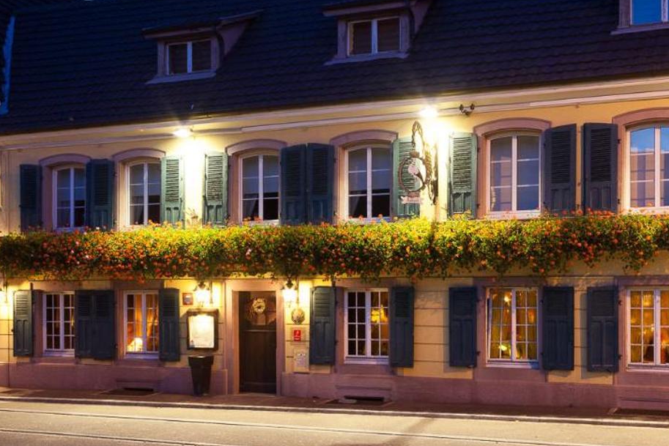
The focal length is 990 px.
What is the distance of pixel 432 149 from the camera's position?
19438mm

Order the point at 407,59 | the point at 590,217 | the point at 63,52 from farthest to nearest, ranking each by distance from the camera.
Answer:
the point at 63,52
the point at 407,59
the point at 590,217

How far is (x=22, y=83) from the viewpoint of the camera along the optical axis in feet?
82.0

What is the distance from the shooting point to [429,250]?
18613mm

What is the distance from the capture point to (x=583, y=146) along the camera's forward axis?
18266mm

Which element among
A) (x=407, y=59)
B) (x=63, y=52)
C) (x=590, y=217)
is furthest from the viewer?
(x=63, y=52)

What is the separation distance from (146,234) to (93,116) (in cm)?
343

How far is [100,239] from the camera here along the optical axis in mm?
21626

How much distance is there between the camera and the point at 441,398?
1950 cm

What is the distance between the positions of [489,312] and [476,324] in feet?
1.24

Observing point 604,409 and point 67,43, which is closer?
point 604,409

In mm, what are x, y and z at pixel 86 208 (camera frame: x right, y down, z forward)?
(-5714, -358, 22965)

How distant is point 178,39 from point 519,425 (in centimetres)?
1216

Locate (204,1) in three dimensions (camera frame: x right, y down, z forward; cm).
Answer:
(-334, -568, 2506)

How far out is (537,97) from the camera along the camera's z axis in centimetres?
1869

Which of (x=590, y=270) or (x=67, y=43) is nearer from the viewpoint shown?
(x=590, y=270)

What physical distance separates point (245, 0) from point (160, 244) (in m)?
7.14

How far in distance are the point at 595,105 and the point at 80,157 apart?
38.4 feet

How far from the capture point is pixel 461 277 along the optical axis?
19.3 metres

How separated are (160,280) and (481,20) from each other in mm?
8983

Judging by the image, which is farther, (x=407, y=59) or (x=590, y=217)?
(x=407, y=59)

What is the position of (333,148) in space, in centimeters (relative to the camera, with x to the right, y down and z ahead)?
(-3, -156, 2045)

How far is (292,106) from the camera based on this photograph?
20.7 m
